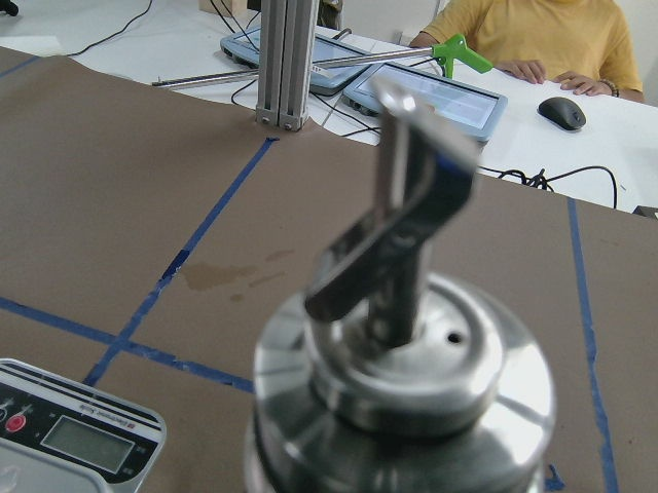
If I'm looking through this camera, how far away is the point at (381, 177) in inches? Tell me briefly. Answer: Approximately 5.0 inches.
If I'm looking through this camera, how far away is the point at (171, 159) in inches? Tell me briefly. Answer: Approximately 22.5 inches.
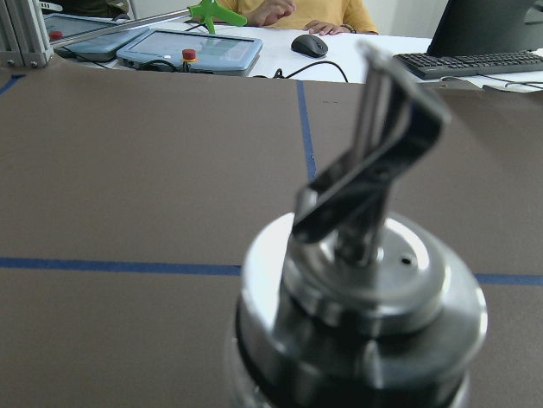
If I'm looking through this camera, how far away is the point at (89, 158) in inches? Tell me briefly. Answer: Approximately 16.3 inches.
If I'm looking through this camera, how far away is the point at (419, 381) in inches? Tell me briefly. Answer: Approximately 5.0 inches.
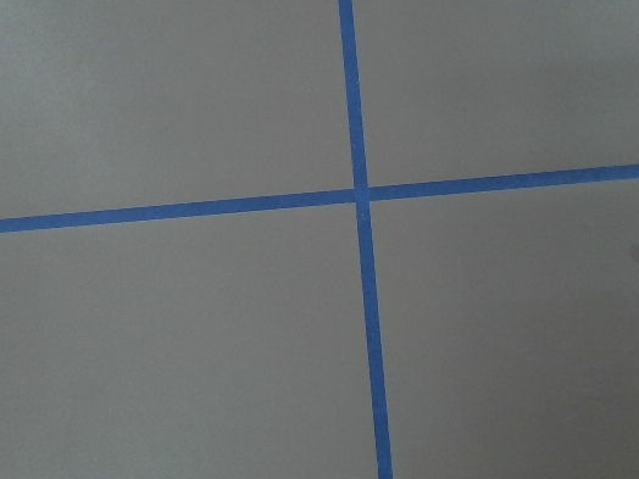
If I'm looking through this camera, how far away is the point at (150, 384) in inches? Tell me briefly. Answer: Approximately 16.0 inches.
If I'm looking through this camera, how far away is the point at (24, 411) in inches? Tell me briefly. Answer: Approximately 16.2 inches.
